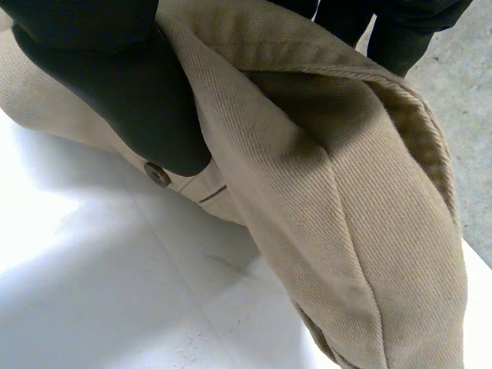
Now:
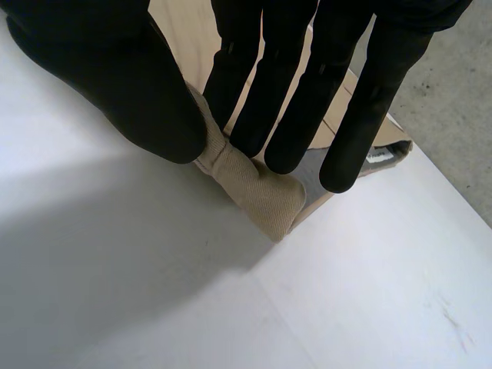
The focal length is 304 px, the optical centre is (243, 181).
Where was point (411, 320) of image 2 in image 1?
out of view
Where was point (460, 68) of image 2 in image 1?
[452, 110]
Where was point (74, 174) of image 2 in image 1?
[53, 280]
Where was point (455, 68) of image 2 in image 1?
[448, 110]
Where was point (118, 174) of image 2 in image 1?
[99, 274]
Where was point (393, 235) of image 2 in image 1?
hidden
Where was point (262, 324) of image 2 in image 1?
out of view
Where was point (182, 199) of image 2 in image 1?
[165, 294]
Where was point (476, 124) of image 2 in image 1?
[470, 164]
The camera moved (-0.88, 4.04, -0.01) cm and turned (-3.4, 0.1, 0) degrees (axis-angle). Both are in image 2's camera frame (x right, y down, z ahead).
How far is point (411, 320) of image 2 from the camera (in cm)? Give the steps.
Match in image 1: out of view, so can't triangulate
Depth by eye: about 22.0 cm
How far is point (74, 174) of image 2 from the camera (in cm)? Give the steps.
Match in image 1: (53, 280)
Lens distortion: small
Corrected for the turn = (53, 280) rotated by (3.4, -0.1, 0) degrees = (56, 260)
Parallax in y = 260 - 174 = 86 px
Pixels from centre = 260 - 181 = 79 px
Depth = (focal length * move down - pixels from centre * move ahead) / parallax = (304 * 4.04 - 79 * (-0.01)) / 86 = (1228.16 - (-0.79)) / 86 = 1228.95 / 86 = 14.3 cm
